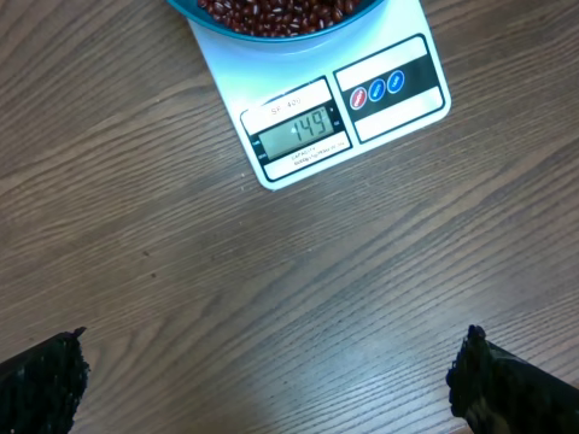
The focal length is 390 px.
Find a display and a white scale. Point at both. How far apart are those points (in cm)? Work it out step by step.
Display: pixel (305, 128), depth ≈ 28.9 cm
White scale: pixel (329, 94), depth ≈ 28.2 cm
Offset across the image ≈ 2.9 cm
Depth offset = 28.9 − 28.2 = 0.7 cm
Straight-line distance = √(offset across the image² + depth offset²) = √(2.9² + 0.7²) = 3.0 cm
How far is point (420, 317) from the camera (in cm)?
32.1
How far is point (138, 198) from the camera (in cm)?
31.6
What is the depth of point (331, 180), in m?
0.309
